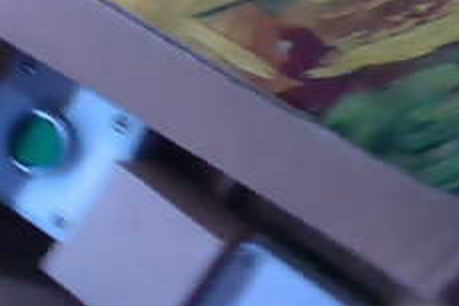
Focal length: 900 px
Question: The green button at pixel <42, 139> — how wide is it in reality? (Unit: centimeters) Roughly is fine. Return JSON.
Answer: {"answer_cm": 3}

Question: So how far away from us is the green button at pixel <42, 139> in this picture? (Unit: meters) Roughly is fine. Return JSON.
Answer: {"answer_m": 0.40}

